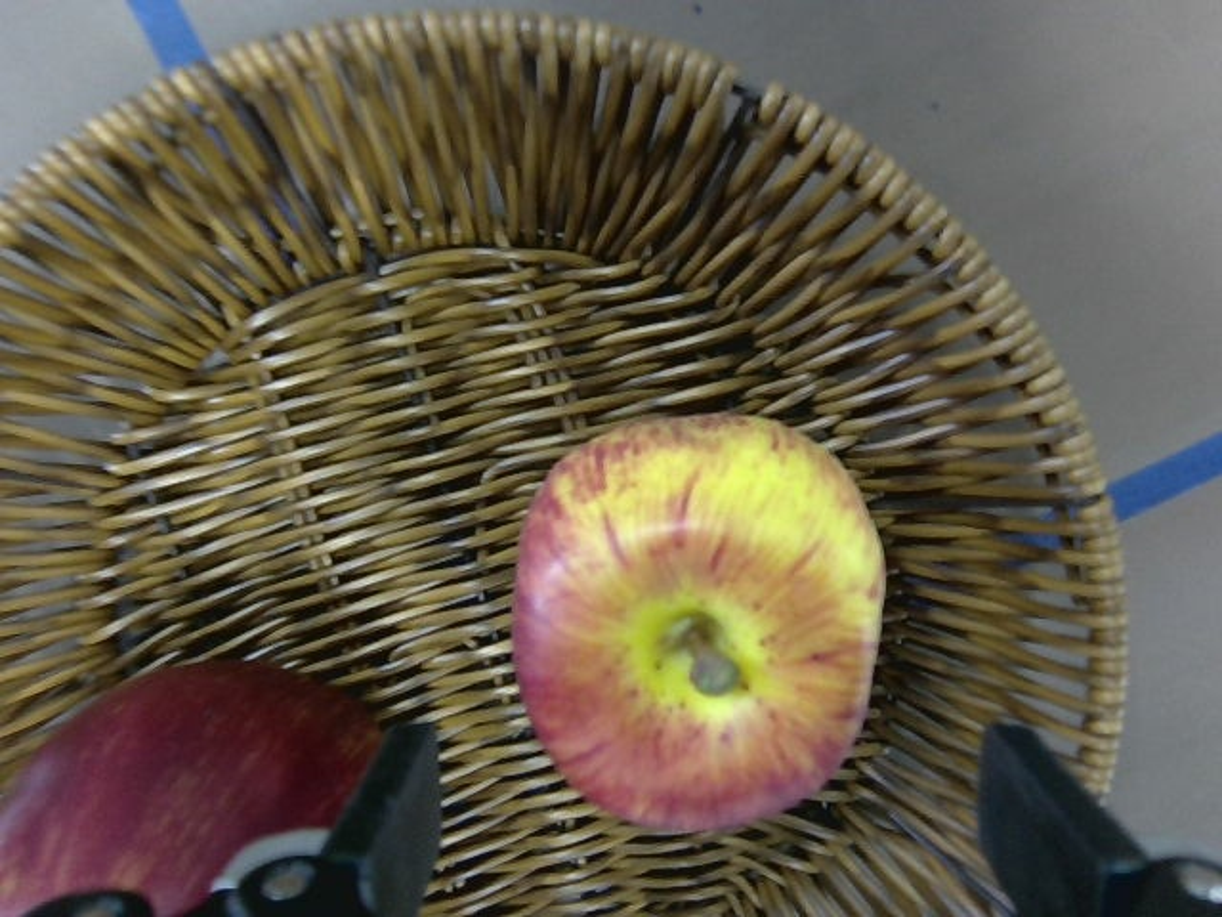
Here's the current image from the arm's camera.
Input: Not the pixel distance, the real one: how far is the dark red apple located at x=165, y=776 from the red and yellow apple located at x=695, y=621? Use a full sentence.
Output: The vector from the dark red apple located at x=165, y=776 to the red and yellow apple located at x=695, y=621 has a length of 10.3 centimeters.
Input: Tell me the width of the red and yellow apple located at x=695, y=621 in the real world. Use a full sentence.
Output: Measured across, the red and yellow apple located at x=695, y=621 comes to 6.7 centimeters.
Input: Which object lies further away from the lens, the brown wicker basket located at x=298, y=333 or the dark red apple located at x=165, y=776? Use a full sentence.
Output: In terms of distance to the camera, between the brown wicker basket located at x=298, y=333 and the dark red apple located at x=165, y=776 the larger belongs to the brown wicker basket.
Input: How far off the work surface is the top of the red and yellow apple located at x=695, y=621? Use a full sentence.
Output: The top of the red and yellow apple located at x=695, y=621 is 7.2 centimeters above the work surface.
